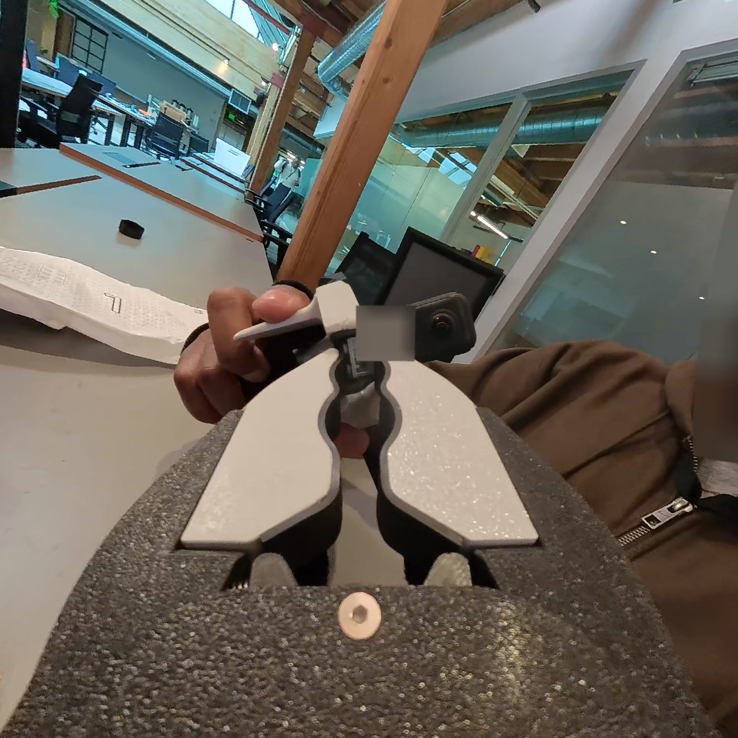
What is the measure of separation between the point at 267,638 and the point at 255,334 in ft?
0.411

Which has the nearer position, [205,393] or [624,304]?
[205,393]

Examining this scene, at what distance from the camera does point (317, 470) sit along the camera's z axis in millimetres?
76

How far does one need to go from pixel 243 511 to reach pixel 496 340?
2385 mm

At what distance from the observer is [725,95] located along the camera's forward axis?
1691mm

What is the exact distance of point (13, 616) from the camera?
14.8cm

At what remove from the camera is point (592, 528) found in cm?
6.5

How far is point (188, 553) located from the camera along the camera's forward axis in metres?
0.060

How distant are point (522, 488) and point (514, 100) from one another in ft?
11.632

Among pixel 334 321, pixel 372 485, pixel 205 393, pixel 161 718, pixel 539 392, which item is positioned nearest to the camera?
pixel 161 718

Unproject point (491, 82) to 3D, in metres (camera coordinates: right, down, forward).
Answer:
(1.041, -2.448, 3.072)

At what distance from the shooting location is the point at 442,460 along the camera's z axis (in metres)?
0.079

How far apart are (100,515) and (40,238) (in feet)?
2.136

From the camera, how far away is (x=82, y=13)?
4.653m

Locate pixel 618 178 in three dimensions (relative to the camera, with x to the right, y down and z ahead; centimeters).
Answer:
(134.2, -102.5, 193.5)

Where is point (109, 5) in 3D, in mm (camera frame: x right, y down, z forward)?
(-3405, -4758, 4653)

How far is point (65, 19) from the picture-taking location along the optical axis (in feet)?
15.217

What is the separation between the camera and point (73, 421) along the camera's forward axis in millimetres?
247

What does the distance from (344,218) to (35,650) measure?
1691mm

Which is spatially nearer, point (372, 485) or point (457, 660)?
point (457, 660)

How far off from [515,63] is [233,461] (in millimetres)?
3867

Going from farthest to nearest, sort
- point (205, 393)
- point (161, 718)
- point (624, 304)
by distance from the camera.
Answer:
point (624, 304)
point (205, 393)
point (161, 718)

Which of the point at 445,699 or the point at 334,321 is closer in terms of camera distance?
the point at 445,699
